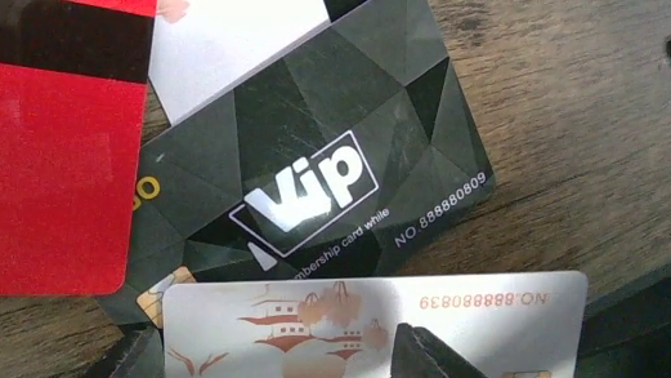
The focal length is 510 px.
Would the left arm have the shorter reach to the red VIP card located at (5, 54), if arms stood at the photo's left and right edges?
Options: yes | no
Answer: yes
If this image were spun half a turn, would the gripper appear right of the red VIP card located at (5, 54)?
Options: no | yes
Answer: no
